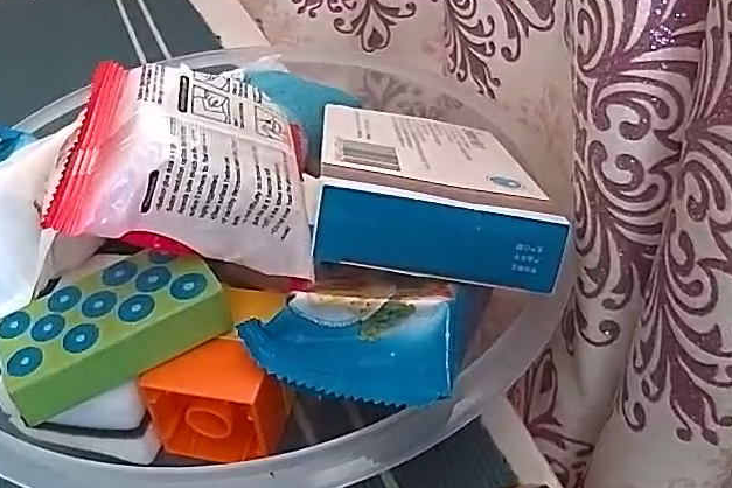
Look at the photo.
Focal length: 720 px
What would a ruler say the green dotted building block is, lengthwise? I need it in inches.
2.3
